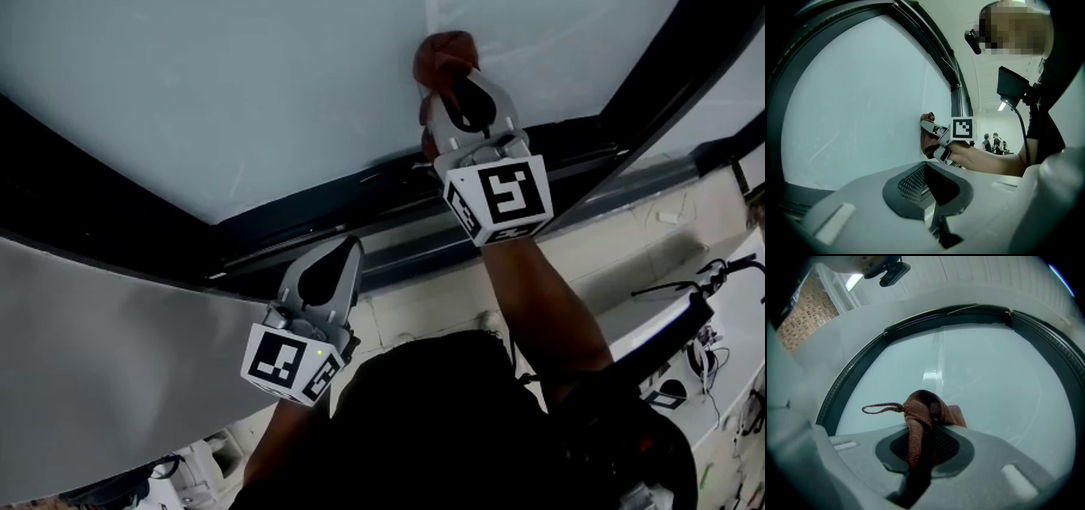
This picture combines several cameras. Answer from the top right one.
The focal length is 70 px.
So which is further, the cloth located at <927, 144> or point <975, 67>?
Point <975, 67>.

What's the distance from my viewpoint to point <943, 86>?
56.1 centimetres.

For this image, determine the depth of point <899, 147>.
22.9 centimetres.

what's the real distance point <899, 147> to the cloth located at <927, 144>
9.2 centimetres.

